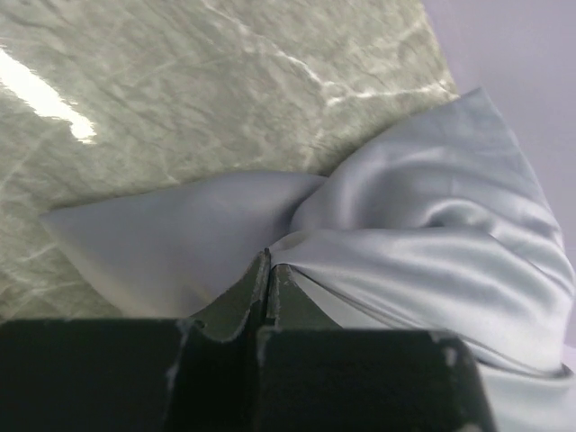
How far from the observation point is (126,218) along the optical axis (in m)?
0.229

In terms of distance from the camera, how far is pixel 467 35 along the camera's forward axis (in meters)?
0.359

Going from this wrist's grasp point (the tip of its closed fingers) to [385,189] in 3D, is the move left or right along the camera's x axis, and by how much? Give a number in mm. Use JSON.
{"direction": "right", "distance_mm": 85}

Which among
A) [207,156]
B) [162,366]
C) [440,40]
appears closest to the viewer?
[162,366]

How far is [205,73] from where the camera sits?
0.815 ft

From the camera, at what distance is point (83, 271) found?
8.73 inches

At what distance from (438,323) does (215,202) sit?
0.547 feet

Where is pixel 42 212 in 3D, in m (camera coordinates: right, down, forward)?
(-0.147, -0.003, 0.210)

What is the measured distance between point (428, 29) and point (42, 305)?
0.423 metres

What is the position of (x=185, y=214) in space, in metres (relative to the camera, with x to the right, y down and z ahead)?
(-0.070, -0.003, 0.245)

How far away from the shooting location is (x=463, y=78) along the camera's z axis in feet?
1.322

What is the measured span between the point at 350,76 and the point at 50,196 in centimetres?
25.8

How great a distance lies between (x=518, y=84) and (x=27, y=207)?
451 millimetres

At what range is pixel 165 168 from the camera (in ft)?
0.806

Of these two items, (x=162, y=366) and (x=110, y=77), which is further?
(x=110, y=77)

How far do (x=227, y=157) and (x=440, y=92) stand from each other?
10.77 inches

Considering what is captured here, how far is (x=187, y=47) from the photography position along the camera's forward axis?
23.8 centimetres

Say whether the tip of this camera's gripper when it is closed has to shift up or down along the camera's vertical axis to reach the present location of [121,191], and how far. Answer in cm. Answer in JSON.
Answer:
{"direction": "up", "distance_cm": 3.6}

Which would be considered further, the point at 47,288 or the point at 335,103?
the point at 335,103

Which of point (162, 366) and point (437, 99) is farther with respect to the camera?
point (437, 99)

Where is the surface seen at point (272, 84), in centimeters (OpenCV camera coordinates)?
(-1.2, -10.7, 28.0)

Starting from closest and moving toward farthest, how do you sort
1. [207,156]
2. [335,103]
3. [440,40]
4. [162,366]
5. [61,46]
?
[162,366], [61,46], [207,156], [335,103], [440,40]

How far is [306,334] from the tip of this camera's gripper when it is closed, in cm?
11.6

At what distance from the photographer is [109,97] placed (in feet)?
0.717

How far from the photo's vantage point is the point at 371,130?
350 millimetres

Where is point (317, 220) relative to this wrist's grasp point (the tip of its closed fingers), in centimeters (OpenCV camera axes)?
(2.9, -1.6, 11.5)

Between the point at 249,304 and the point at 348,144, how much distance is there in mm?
272
